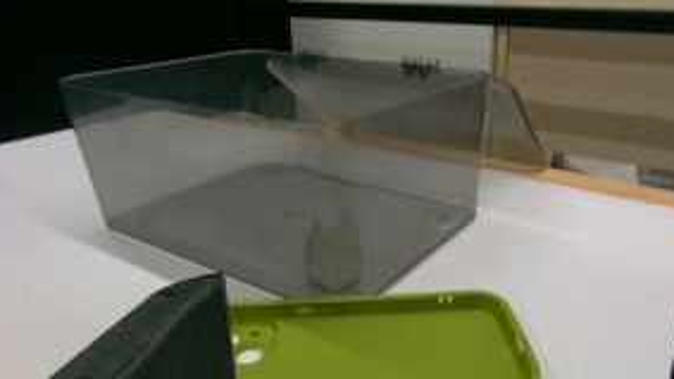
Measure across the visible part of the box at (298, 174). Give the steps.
True size ≈ 25.3 cm
Endpoints: (89, 174), (477, 174)
Size in the image = 477 - 89 = 388 px
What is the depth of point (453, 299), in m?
0.264
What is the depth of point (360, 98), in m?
0.398
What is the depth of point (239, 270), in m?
0.292
